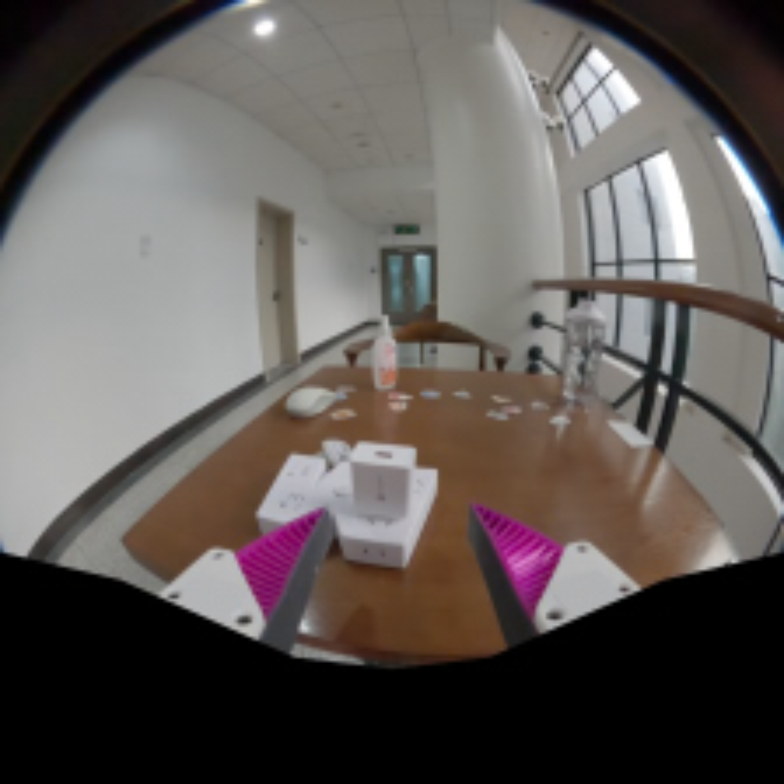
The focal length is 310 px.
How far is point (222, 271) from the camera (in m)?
2.34
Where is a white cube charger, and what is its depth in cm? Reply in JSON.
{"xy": [383, 470], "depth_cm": 20.5}
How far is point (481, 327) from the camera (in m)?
1.59
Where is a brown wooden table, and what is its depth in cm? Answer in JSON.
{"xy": [421, 603], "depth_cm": 17.4}
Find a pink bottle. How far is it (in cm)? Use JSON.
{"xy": [386, 362], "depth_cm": 59.4}
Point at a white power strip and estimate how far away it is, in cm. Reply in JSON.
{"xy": [355, 523], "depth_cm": 22.0}
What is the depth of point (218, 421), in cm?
229.6
